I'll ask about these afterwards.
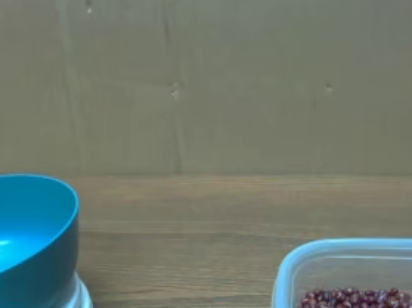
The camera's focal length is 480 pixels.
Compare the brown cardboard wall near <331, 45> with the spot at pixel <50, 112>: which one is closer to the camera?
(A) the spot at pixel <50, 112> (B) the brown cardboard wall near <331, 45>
B
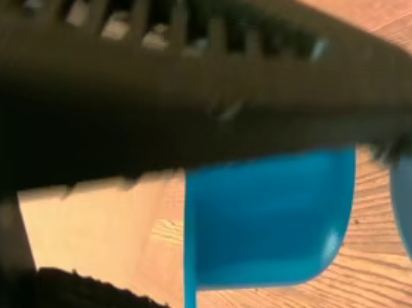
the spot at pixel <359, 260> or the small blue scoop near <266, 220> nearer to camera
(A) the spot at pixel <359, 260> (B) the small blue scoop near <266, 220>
B
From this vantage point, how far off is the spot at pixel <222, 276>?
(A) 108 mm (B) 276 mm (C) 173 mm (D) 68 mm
A
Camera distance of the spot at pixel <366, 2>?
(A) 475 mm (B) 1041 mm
A
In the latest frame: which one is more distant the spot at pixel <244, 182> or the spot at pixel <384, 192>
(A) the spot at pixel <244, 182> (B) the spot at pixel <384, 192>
B
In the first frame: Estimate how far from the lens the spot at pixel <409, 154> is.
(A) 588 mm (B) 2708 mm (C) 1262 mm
A
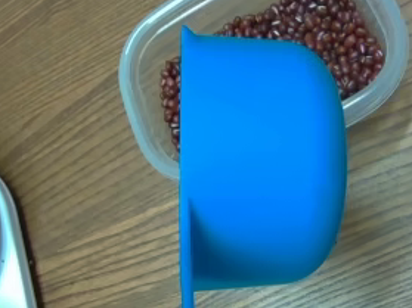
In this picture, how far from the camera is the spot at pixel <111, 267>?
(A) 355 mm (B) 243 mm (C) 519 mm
A
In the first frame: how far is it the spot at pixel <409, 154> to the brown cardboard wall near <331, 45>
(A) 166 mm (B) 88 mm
A
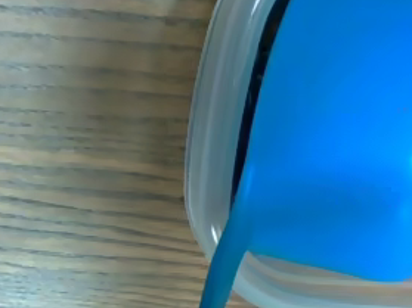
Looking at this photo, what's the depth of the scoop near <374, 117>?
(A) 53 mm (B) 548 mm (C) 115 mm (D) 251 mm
C
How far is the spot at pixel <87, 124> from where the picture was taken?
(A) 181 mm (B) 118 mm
A
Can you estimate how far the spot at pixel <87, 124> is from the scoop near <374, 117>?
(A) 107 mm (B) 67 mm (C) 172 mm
A
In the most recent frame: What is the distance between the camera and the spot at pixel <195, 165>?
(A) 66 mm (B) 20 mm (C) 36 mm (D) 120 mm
D
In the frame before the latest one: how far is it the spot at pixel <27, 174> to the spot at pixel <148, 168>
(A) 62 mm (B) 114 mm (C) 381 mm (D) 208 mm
B
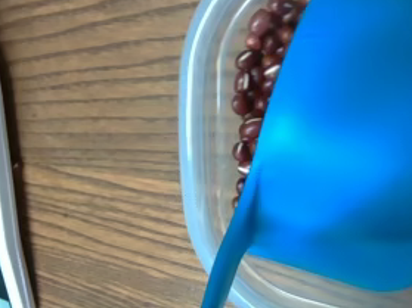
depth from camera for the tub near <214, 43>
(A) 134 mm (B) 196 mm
A
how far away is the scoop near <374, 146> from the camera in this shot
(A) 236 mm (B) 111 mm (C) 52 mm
B
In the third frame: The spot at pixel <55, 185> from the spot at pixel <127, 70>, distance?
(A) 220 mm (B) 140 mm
B
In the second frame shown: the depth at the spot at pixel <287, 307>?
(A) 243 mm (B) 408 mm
B
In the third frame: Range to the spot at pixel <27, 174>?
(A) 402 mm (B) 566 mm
A
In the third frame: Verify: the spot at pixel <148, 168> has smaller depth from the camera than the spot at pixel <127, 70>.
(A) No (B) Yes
A
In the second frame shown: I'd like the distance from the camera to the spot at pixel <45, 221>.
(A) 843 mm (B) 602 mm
A
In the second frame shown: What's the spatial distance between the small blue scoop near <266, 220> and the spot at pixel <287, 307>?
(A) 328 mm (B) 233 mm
A
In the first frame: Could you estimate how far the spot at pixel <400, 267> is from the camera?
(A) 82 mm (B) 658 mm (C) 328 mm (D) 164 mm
C
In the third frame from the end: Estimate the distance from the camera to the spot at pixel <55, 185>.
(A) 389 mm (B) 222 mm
A
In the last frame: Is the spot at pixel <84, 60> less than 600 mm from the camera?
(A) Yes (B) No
A
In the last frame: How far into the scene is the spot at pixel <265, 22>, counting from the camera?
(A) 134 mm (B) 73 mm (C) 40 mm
A
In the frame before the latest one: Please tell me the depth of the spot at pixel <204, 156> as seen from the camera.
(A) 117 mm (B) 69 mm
A
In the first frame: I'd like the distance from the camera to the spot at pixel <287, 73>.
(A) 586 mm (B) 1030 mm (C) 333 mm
A
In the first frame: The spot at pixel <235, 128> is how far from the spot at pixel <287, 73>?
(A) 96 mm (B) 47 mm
A
